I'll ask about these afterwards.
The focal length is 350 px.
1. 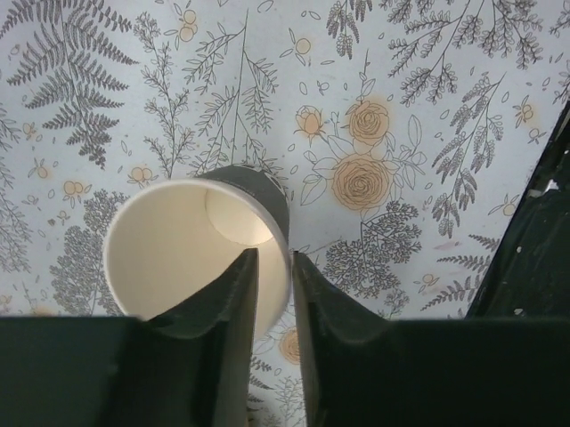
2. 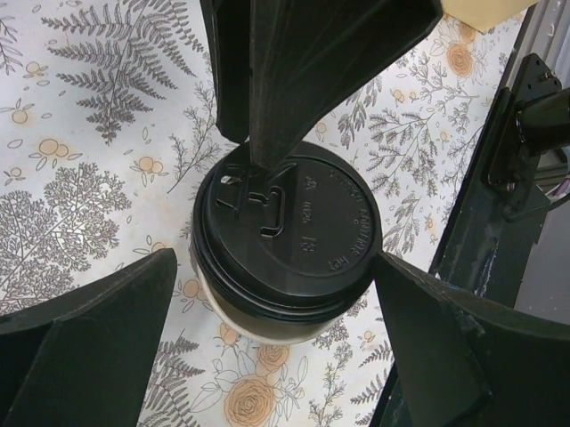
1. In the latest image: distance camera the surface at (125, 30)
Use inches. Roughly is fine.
10 inches
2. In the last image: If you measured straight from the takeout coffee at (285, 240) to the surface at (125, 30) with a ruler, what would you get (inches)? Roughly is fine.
8 inches
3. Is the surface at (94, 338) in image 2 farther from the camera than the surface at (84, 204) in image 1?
No
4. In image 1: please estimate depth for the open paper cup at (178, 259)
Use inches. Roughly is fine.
8 inches
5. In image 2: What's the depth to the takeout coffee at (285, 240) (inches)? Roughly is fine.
6 inches
